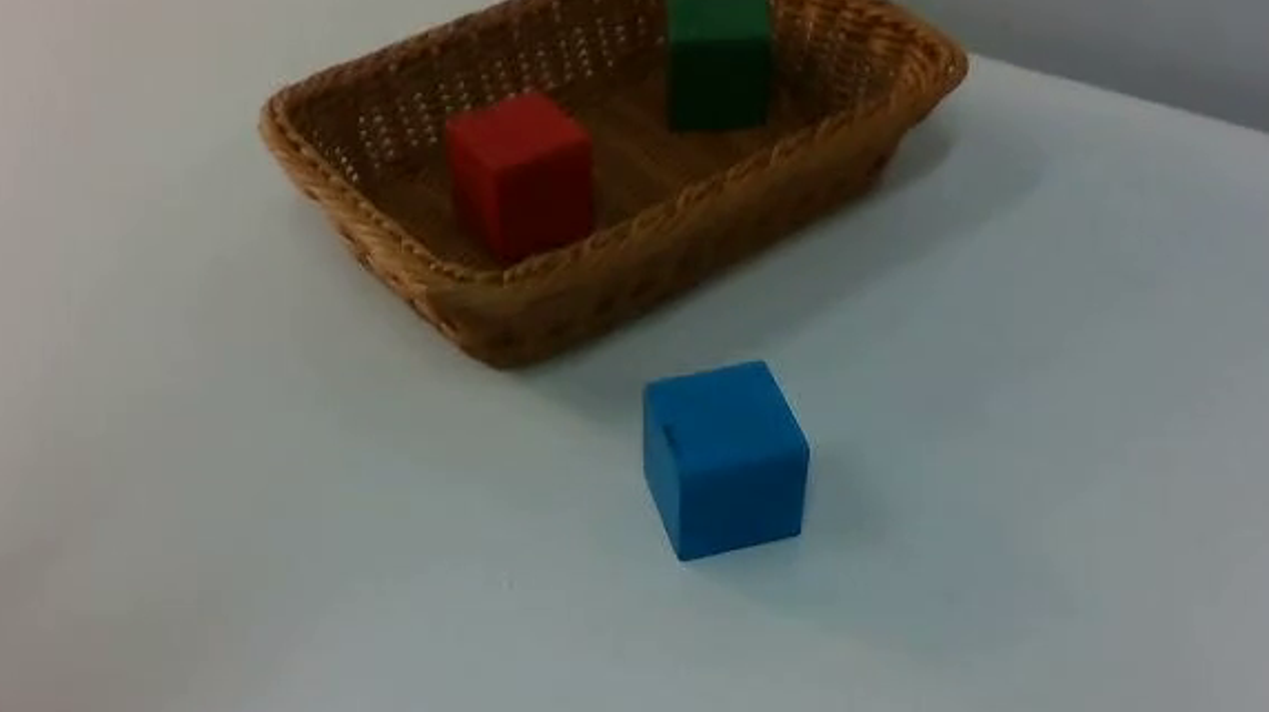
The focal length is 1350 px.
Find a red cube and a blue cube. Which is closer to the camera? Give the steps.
Red cube: pixel (522, 156), depth ≈ 58.4 cm
Blue cube: pixel (724, 440), depth ≈ 48.3 cm
Depths: 48.3 < 58.4
Closer: blue cube
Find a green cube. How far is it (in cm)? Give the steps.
Position in the image: (717, 23)
Endpoints: (669, 58), (774, 56)
Apparent span = √((774 − 669)² + (58 − 56)²) = 105 px
Physical span ≈ 5.0 cm
Depth = focal length × physical span / apparent span = 1350 × 5.0 / 105 = 64.3 cm
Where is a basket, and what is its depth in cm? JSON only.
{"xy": [688, 205], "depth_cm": 55.1}
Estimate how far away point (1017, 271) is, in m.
0.62
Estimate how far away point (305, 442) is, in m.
0.56
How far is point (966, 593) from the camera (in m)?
0.49
